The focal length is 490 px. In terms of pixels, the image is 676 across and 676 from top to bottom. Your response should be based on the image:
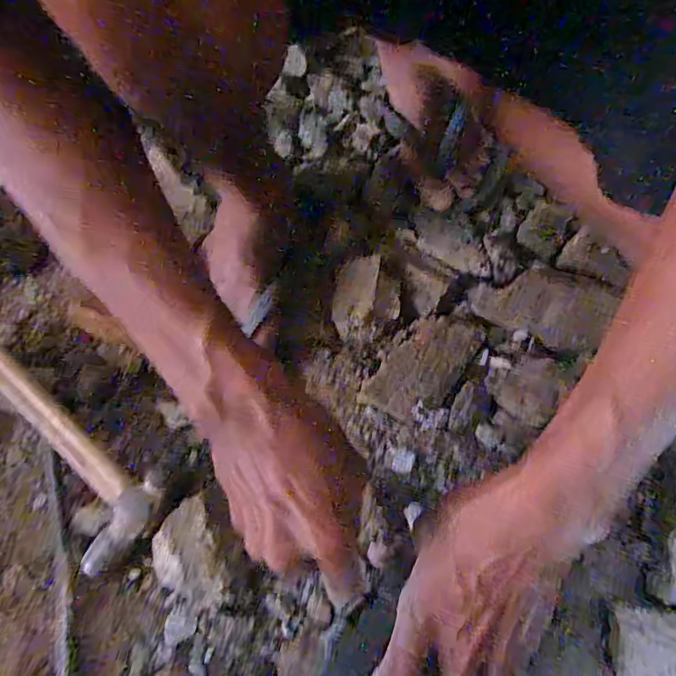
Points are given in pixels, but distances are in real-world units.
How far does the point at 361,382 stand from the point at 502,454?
12.9 centimetres

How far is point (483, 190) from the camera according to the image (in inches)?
20.11

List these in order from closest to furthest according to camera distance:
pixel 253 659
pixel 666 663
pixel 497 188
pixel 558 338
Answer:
pixel 666 663 < pixel 253 659 < pixel 558 338 < pixel 497 188

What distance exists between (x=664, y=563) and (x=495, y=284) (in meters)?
0.264

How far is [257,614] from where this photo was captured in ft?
1.094

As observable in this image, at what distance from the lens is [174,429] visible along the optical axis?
0.411m

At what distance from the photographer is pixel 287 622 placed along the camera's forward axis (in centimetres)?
33.1

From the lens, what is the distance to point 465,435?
39.5cm

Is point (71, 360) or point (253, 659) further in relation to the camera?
point (71, 360)

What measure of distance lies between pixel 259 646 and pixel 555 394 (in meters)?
0.291

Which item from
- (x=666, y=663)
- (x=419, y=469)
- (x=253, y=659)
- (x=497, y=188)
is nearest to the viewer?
(x=666, y=663)

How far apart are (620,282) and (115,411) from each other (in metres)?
0.452

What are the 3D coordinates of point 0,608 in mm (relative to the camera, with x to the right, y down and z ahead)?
(-239, 191, 345)

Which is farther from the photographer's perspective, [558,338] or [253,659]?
[558,338]

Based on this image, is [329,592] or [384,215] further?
[384,215]

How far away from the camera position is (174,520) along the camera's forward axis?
1.127ft

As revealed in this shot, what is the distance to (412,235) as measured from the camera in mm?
516

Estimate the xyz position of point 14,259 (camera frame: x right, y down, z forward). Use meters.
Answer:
(-0.338, -0.082, 0.510)

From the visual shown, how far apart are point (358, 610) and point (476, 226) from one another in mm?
371

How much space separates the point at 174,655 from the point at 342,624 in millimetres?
114

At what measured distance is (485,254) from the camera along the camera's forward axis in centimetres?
49.2

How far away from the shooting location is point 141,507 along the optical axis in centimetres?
35.5

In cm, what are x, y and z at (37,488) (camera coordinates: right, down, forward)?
(-23.9, 11.9, 38.8)
